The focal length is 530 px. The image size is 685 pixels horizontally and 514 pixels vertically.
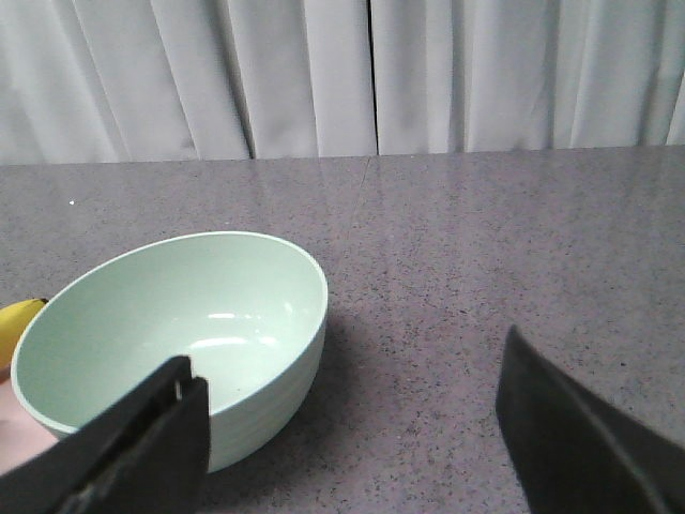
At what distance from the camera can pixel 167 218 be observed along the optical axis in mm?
675

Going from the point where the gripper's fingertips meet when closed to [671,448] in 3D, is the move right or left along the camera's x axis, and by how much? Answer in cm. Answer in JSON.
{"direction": "right", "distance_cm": 4.3}

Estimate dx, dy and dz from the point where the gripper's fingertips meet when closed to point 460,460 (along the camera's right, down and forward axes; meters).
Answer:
(0.076, 0.108, 0.227)

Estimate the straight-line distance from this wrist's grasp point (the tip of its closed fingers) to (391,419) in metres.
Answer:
0.278

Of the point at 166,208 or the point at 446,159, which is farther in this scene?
the point at 446,159

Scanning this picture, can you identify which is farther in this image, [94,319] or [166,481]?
[94,319]

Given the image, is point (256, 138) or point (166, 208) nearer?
point (166, 208)

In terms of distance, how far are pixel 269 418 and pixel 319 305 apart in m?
0.084

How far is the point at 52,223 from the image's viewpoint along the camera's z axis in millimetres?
697

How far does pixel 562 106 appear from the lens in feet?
2.332

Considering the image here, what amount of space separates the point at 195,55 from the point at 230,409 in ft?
1.958

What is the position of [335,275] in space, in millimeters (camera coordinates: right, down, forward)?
(-4, 32, 533)

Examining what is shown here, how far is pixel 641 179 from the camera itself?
64.0cm

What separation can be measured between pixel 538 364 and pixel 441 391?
30.8cm

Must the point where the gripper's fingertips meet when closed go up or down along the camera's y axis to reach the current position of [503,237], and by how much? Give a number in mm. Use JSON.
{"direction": "up", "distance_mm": 40}

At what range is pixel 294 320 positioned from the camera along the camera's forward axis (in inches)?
16.27

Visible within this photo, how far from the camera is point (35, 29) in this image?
30.04 inches

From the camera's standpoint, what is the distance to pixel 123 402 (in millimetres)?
92

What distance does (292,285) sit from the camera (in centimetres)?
40.9

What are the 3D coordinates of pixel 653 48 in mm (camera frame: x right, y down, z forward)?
(384, -240, 650)

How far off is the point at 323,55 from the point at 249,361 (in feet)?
1.503

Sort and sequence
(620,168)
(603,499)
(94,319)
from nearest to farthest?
(603,499) < (94,319) < (620,168)

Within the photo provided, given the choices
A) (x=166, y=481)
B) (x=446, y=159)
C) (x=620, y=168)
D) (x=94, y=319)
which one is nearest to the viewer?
(x=166, y=481)

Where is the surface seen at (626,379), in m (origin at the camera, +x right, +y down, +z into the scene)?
(0.209, 0.098, 0.386)

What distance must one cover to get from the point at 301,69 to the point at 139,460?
0.720 m

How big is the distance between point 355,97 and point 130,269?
1.441 feet

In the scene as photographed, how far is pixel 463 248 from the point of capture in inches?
21.72
